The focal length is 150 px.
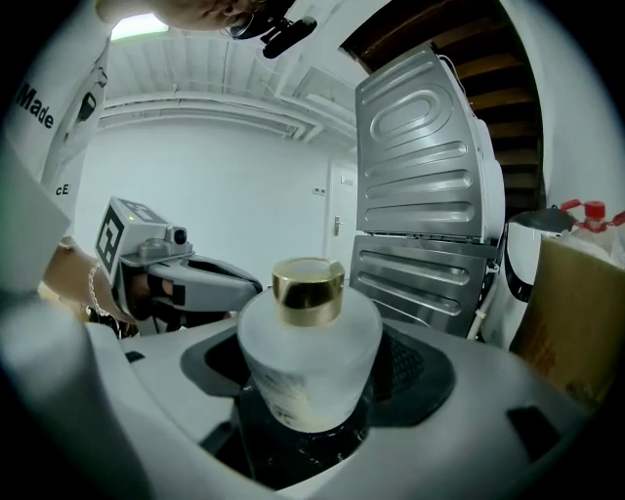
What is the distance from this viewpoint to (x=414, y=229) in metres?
0.42

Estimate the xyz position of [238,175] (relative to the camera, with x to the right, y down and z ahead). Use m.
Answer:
(-0.900, -0.875, 1.581)

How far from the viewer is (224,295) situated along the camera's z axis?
0.11 m

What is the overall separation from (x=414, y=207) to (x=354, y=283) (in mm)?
406

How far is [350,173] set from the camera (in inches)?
94.10

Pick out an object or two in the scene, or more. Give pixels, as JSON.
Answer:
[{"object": "bottle", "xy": [311, 355]}]

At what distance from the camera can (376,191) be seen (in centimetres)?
54.5

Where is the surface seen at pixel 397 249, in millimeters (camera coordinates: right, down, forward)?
(298, 7, 479)

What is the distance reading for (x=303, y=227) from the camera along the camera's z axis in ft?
6.87

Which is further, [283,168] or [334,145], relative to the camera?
[334,145]

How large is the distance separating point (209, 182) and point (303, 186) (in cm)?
121.3

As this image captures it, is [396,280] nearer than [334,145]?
Yes

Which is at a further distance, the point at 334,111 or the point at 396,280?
the point at 334,111

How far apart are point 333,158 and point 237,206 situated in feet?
5.45

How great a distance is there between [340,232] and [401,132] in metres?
2.03

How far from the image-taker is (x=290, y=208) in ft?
6.44

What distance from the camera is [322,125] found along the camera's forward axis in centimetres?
155.6

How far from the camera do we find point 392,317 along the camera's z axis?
48.7cm
